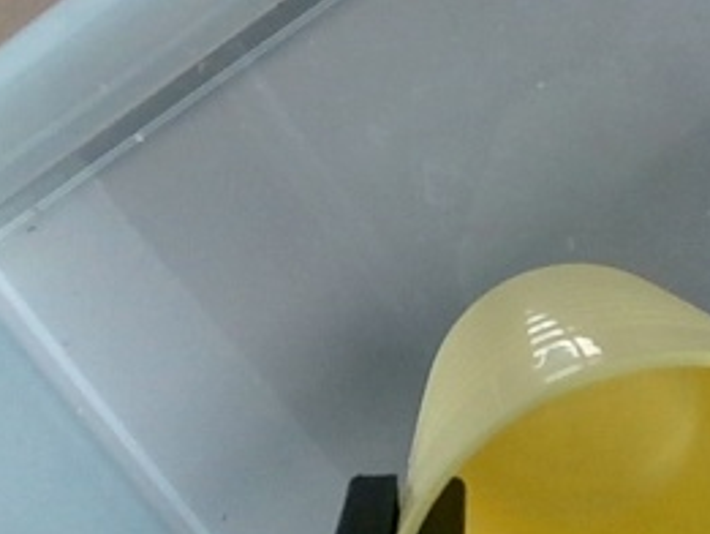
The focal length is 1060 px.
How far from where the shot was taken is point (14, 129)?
199 millimetres

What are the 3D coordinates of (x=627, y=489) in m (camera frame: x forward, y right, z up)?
(0.223, 0.057, -0.046)

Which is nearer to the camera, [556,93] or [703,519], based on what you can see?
[703,519]

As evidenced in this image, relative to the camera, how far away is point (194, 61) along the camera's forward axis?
238 mm

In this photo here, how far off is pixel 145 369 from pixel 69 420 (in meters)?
0.02

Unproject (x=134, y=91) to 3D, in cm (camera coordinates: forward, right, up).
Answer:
(23.6, -4.8, 3.9)

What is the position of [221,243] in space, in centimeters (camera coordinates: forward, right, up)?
(25.4, -3.1, 0.6)

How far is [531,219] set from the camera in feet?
0.79

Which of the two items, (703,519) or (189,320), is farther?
(189,320)

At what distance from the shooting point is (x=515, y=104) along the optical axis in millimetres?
232

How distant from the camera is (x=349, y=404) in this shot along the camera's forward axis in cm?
26.3

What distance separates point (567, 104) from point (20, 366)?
14.5 centimetres

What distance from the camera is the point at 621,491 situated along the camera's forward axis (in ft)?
0.73

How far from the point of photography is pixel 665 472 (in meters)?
0.22

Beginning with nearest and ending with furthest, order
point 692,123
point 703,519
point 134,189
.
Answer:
point 703,519 → point 692,123 → point 134,189

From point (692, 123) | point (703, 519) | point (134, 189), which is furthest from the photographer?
point (134, 189)

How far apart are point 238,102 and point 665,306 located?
10.7cm

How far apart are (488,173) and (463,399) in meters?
0.09

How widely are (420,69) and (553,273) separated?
0.05 meters

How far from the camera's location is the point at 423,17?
0.752 ft

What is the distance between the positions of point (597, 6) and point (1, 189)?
0.465 feet

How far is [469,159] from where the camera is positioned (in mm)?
238

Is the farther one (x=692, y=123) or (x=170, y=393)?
(x=170, y=393)
